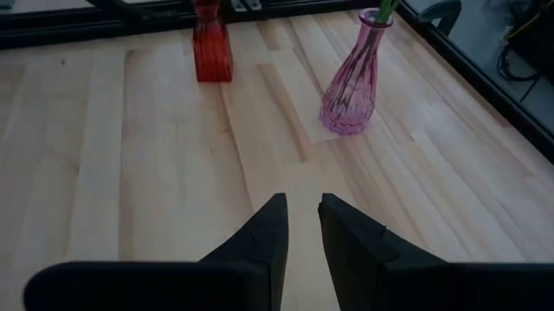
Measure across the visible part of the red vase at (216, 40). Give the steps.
True span ≈ 5.0 cm
Opposite edges: (193, 42), (229, 39)
Span in pixels = √((229 − 193)² + (42 − 39)²) = 36 px
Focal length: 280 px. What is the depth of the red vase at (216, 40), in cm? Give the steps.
Distance from the camera = focal length × true span ÷ span in pixels = 280 × 5.0 ÷ 36 = 38.9 cm
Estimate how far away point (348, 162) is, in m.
0.35
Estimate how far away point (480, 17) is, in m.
2.23
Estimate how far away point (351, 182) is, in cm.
33.3
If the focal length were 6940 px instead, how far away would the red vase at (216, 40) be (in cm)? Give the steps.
Distance from the camera = focal length × true span ÷ span in pixels = 6940 × 5.0 ÷ 36 = 963.9 cm
